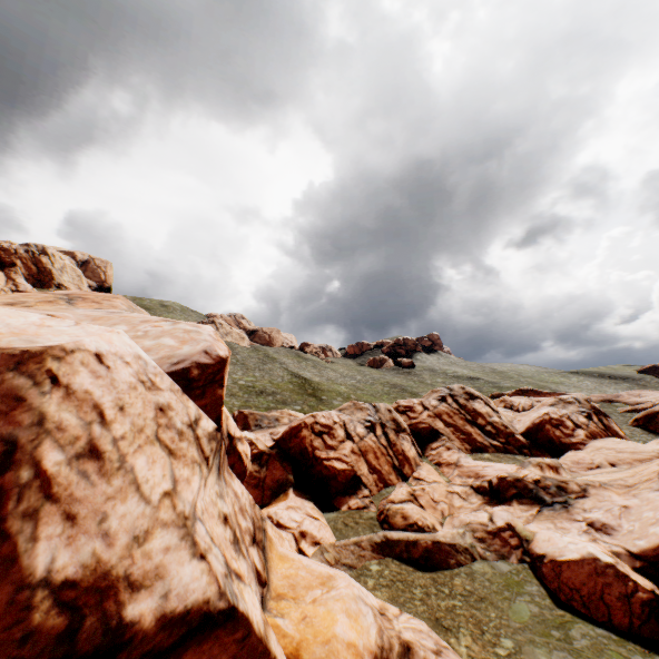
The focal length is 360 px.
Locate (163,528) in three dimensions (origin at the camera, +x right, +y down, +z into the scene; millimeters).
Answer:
(-3276, 3944, 7112)

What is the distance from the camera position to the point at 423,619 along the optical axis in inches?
704

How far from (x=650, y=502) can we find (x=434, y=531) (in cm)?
1395

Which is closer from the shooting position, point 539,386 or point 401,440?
point 401,440

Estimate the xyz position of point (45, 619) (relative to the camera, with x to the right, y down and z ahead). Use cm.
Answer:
(-399, 409, 510)

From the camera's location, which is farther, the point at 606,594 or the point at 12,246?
the point at 12,246

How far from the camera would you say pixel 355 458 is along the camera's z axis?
31.2m

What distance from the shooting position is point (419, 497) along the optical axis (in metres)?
28.1

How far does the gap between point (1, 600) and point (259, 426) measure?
36176 mm

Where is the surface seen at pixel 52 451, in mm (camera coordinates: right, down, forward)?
(-4610, 2053, 6076)

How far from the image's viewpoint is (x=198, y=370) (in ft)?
44.5

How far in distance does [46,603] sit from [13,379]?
352 centimetres

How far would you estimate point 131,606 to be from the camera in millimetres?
5970

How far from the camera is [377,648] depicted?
10.3 metres

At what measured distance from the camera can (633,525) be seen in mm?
21716

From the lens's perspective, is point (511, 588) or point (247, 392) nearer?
point (511, 588)

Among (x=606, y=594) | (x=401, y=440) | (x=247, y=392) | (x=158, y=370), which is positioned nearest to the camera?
(x=158, y=370)

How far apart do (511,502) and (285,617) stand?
2386 centimetres

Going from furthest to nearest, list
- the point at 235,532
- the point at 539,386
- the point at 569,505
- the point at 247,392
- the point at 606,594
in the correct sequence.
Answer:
the point at 539,386 → the point at 247,392 → the point at 569,505 → the point at 606,594 → the point at 235,532

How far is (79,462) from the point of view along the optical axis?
20.8 feet

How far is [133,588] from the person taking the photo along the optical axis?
241 inches

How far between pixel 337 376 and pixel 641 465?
177 feet

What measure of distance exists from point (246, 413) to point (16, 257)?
7229 centimetres
